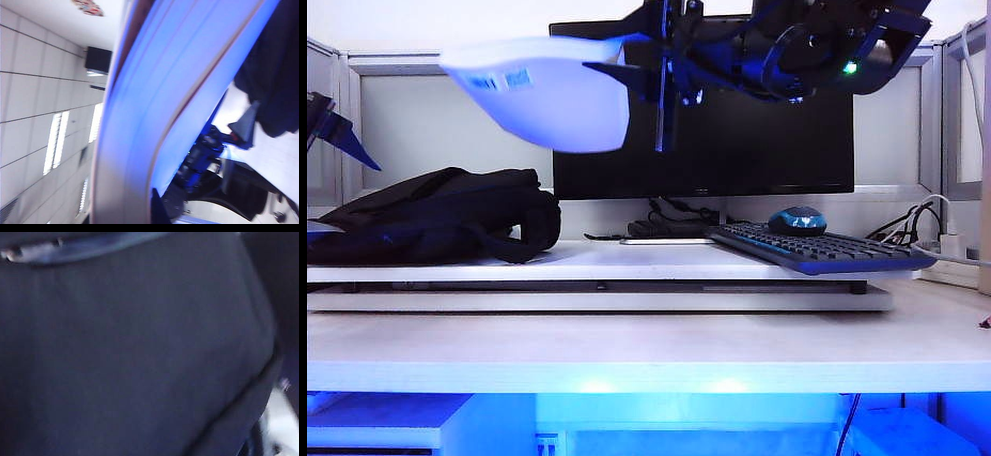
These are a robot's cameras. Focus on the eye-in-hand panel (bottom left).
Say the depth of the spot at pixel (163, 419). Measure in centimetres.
18.3 centimetres from the camera.

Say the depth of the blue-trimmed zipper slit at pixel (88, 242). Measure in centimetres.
16.2 centimetres from the camera.

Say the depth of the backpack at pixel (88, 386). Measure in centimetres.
14.4 centimetres from the camera.

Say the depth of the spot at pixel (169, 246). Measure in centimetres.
21.1 centimetres from the camera.

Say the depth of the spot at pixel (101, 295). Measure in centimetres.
16.5 centimetres from the camera.

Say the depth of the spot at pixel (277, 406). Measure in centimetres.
72.9 centimetres from the camera.

